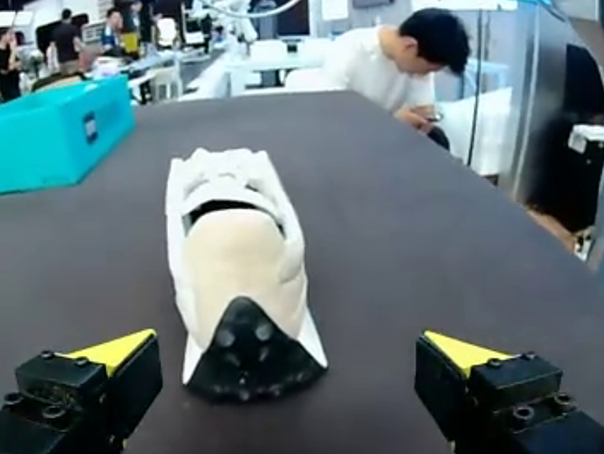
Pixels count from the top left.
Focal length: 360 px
### Need depth of the spot at x=41, y=19 from the camera. Answer in a sentence.
The depth of the spot at x=41, y=19 is 5080 mm.

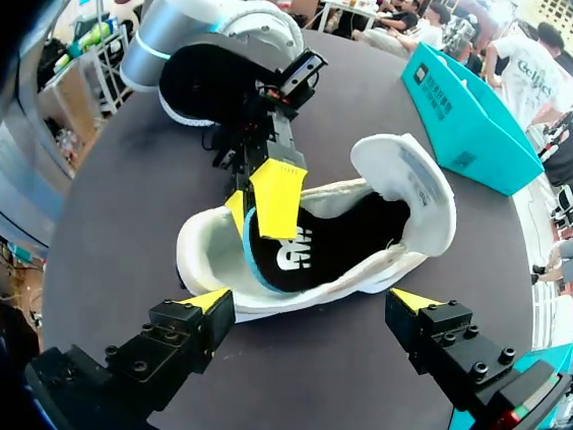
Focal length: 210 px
### Need depth of the spot at x=422, y=370 from the camera. Answer in a sentence.
The depth of the spot at x=422, y=370 is 55 mm.

